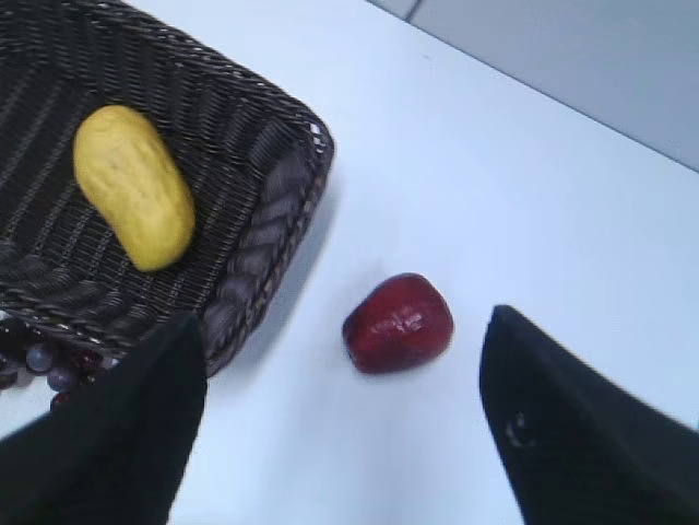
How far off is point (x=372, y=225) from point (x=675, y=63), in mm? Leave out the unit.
260

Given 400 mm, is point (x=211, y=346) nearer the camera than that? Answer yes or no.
Yes

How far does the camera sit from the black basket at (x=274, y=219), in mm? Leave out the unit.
364

